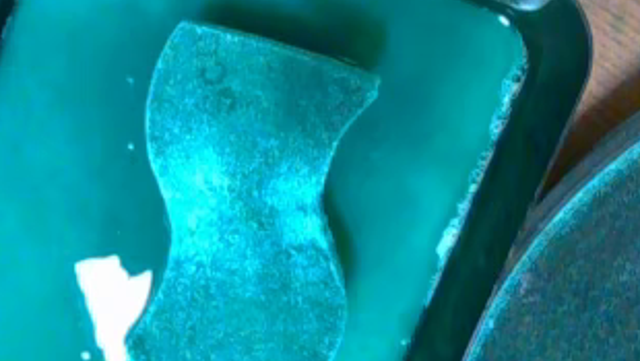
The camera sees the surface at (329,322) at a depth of 22.6 centimetres.
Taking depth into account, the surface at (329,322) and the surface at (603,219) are 11.1 centimetres apart.
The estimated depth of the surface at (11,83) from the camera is 23.1 centimetres.
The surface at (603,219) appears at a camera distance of 24.9 centimetres.
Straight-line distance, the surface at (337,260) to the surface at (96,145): 9.4 centimetres.
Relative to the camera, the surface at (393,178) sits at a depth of 24.4 centimetres.
